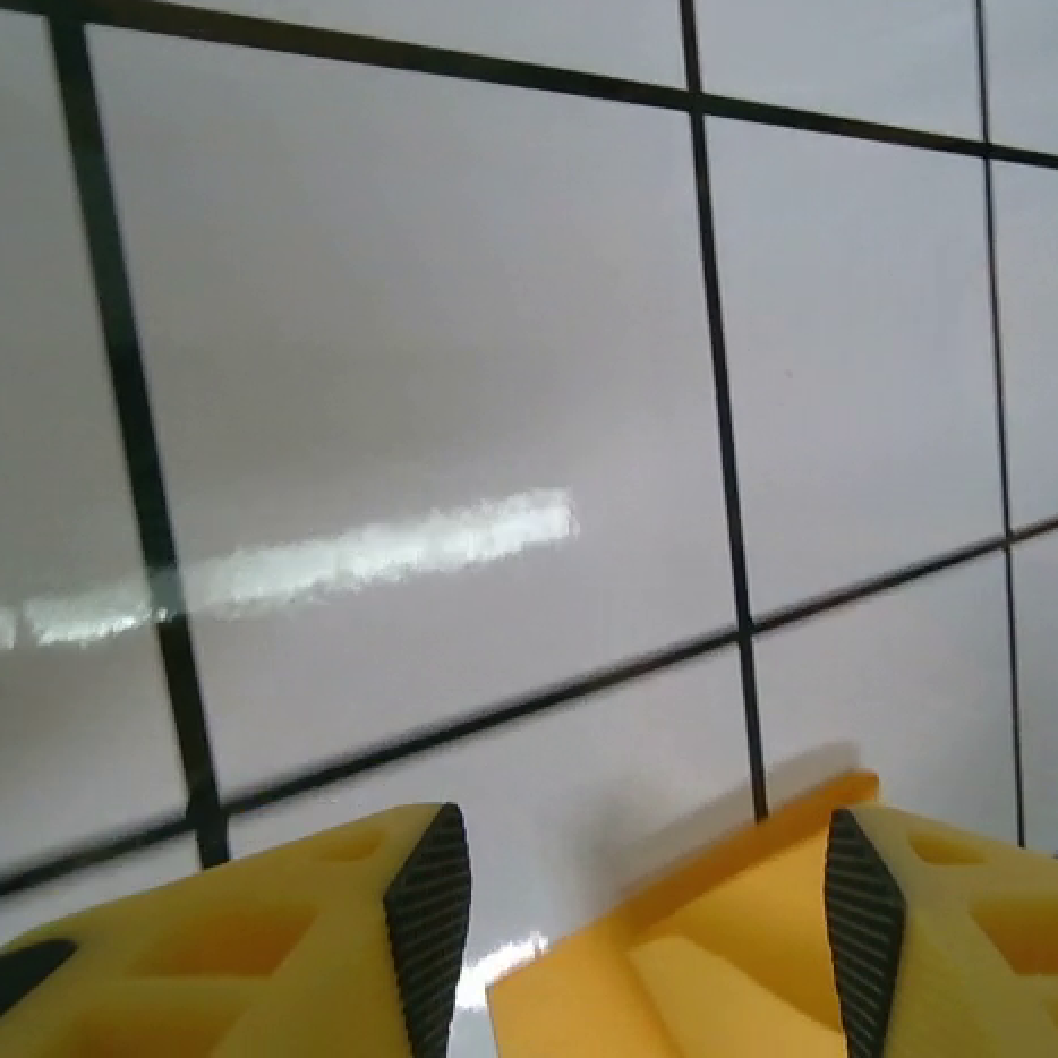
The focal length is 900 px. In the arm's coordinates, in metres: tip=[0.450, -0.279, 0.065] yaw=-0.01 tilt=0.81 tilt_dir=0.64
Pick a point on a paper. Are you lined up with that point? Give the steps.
Paper: at (696, 979)
Spot straight below the gripper: (419, 745)
Error right in the picture: about 0.058 m
Error up in the picture: about -0.053 m
Picture right, in the arm's axes = (cos(yaw), sin(yaw)) = (cos(-0.01), sin(-0.01)) = (1.000, -0.010)
Picture up, in the arm's axes = (-sin(yaw), cos(yaw)) = (0.010, 1.000)
Move = error right * picture right + error up * picture up = 0.058 * (1.000, -0.010) + (-0.053) * (0.010, 1.000) = (0.057, -0.054) m
New position = tip + move = (0.450, -0.279) + (0.057, -0.054) = (0.507, -0.333) m
Length of the move = sqrt(0.057^2 + (-0.054)^2) = 0.079 m
Lined up (within 0.02 m)? 0.079 >= 0.02, so no
